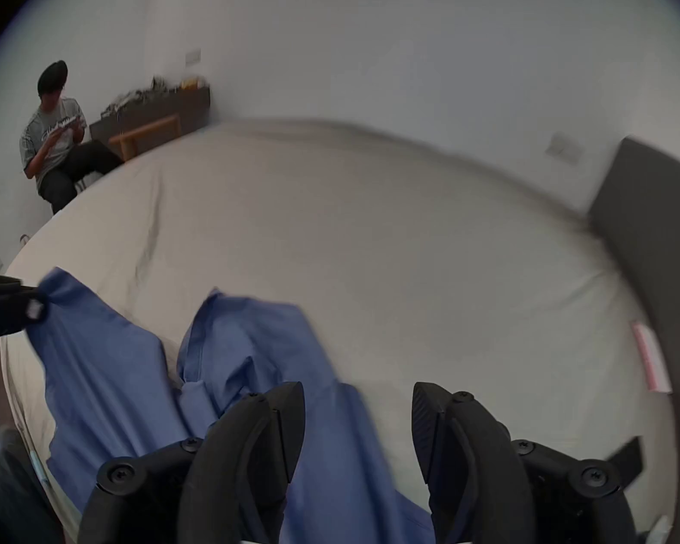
Measured from the camera, the spot at pixel column 207, row 382 is 0.213 meters away.
Between the spot at pixel column 540, row 315 and the spot at pixel column 205, row 142, the one that lies farther from the camera is the spot at pixel column 205, row 142.
The distance from the camera to the spot at pixel column 495, row 181 is 0.810 meters.
